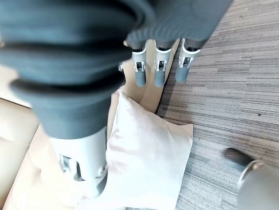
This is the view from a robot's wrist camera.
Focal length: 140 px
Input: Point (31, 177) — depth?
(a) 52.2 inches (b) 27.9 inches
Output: (b) 27.9 inches
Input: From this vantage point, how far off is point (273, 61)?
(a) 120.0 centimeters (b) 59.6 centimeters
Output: (b) 59.6 centimeters
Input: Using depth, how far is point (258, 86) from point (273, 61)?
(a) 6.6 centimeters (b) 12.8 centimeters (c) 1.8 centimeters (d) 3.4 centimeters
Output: (b) 12.8 centimeters
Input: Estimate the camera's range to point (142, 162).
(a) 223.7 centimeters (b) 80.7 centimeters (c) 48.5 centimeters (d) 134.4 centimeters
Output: (c) 48.5 centimeters
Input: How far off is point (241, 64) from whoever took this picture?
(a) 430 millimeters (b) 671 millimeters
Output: (b) 671 millimeters
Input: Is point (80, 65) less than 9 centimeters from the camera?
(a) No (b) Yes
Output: (b) Yes
